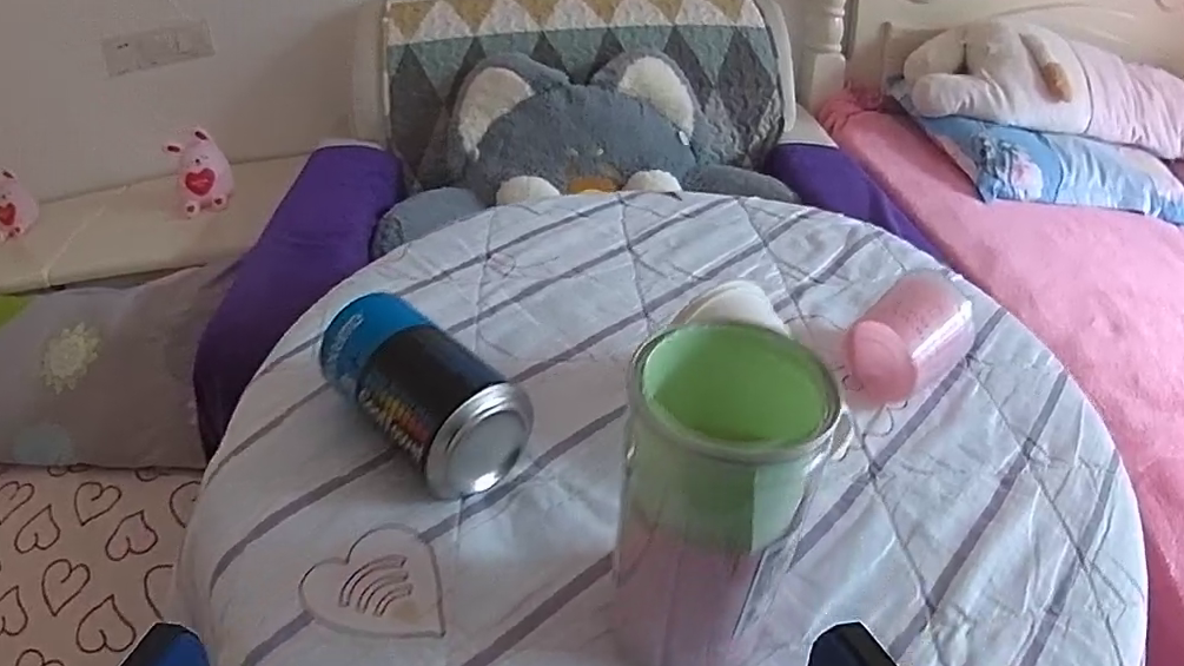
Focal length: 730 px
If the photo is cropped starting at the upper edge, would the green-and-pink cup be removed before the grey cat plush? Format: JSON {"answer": "no"}
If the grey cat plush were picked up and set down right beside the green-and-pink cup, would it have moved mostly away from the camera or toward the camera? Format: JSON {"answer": "toward the camera"}
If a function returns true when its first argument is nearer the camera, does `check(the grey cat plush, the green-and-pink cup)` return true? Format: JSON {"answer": "no"}
